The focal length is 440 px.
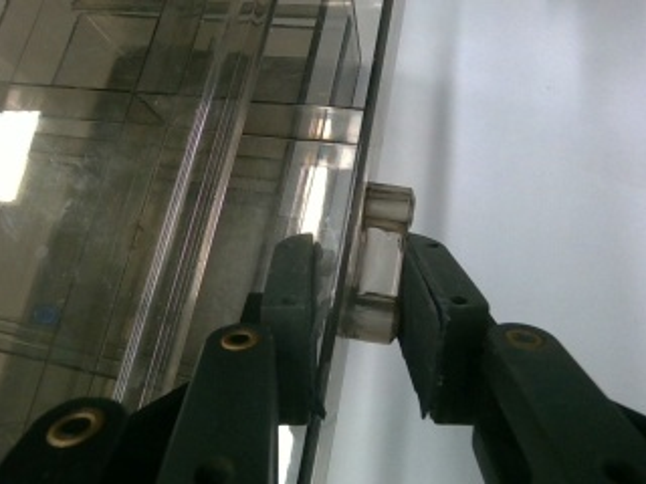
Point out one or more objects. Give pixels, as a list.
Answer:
- clear knob (382,265)

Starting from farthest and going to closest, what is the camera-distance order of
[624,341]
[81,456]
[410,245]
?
[624,341]
[410,245]
[81,456]

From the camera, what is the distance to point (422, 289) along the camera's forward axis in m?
0.084

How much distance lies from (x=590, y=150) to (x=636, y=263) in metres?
0.050

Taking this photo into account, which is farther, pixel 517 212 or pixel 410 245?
pixel 517 212

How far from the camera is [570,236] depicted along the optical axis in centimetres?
17.8

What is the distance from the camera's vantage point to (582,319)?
0.169 m

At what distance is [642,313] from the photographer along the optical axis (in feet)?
0.548

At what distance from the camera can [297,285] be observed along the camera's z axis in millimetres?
84

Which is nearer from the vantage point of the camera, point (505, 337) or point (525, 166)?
point (505, 337)

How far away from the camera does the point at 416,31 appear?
0.214 m

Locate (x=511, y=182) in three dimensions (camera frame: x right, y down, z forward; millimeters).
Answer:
(80, -25, 187)

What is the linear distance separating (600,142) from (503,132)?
3.9cm

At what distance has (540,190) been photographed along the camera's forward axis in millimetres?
185

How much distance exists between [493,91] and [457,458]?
156mm

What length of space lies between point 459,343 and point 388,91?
0.517 ft

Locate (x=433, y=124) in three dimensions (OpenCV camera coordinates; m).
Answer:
(0.050, -0.054, 0.199)

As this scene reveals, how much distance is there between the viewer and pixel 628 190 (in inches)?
7.10
